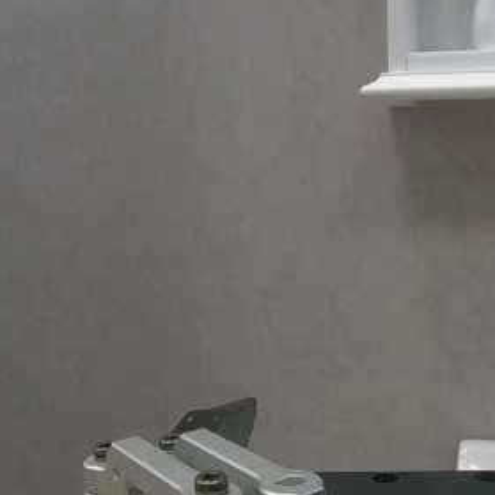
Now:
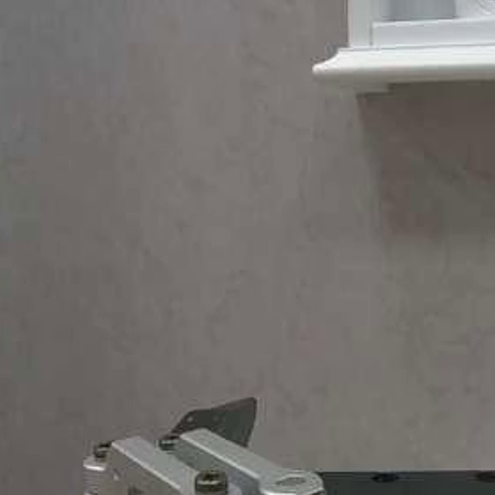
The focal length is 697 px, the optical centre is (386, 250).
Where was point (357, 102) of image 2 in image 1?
[390, 114]
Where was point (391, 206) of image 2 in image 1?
[417, 201]
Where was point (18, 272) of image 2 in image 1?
[98, 257]
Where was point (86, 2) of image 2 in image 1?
[161, 31]
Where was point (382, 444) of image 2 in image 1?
[409, 401]
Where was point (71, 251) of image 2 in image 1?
[145, 239]
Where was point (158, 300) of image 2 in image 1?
[219, 281]
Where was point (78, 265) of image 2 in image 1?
[151, 251]
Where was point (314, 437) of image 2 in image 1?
[351, 396]
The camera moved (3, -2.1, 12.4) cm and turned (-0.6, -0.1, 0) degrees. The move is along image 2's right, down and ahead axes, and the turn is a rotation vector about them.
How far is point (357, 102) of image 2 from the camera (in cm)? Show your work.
Same point in image 1: (390, 114)
Lens distortion: small
Without the rotation = (390, 114) rotated by (0.6, 0.1, 0) degrees = (391, 106)
Disparity in x = 391 − 357 = 34 px
Pixels from centre = 391 − 386 = 5 px
Depth = (focal length × move right − pixels from centre × move ahead) ÷ disparity = (697 × 3 − 5 × 12.4) ÷ 34 = (2091 − 62) ÷ 34 = 2029 ÷ 34 = 59.7 cm
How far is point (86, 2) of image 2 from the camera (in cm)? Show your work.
Same point in image 1: (161, 31)
Lens distortion: small
Without the rotation = (161, 31) rotated by (0.6, 0.1, 0) degrees = (162, 23)
Disparity in x = 162 − 86 = 76 px
Pixels from centre = 162 − 386 = -224 px
Depth = (focal length × move right − pixels from centre × move ahead) ÷ disparity = (697 × 3 − (-224) × 12.4) ÷ 76 = (2091 − (-2777.6)) ÷ 76 = 4868.6 ÷ 76 = 64.1 cm
